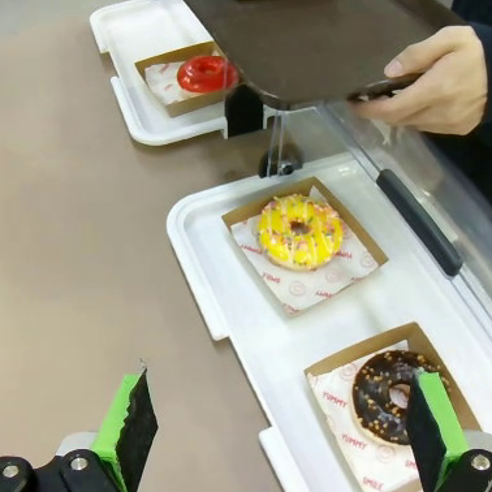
If the gripper were lined up over the yellow donut located at [300, 229] but meant to reach the chocolate donut located at [392, 367], which way should it shift in the image, right or left? Return JSON.
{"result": "right"}
Would 'it's to the left of the chocolate donut located at [392, 367]' be a correct hint for locating the yellow donut located at [300, 229] in this photo? Return JSON.
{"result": "yes"}
If this image loads line by line from the bottom up, which of the chocolate donut located at [392, 367] or the yellow donut located at [300, 229] appears on screen first? Return JSON.
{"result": "the chocolate donut"}
